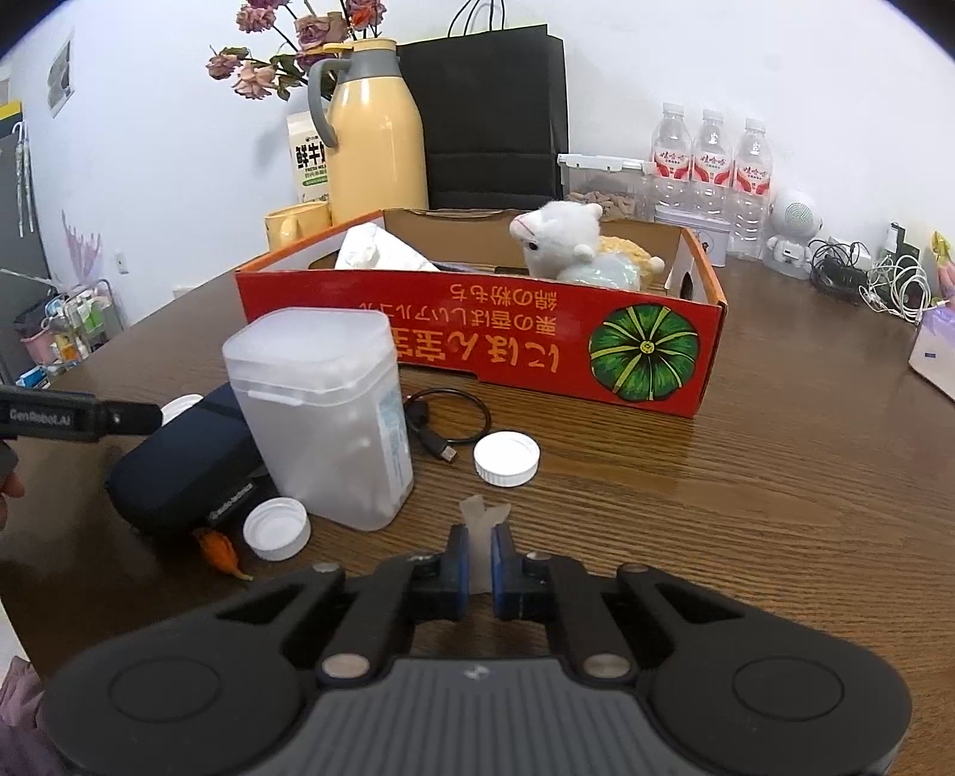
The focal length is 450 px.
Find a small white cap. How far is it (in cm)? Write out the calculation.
Pixel: (505, 456)
Edges: (474, 459), (539, 459)
Size in pixels = 539 - 474 = 65 px
Physical size: about 2.9 cm
Depth = focal length * physical size / size in pixels = 450 * 2.9 / 65 = 20.1 cm
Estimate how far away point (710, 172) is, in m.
0.487
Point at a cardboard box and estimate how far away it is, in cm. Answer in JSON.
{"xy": [628, 348], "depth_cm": 22.1}
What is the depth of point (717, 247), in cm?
48.6
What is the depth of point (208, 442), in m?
0.177
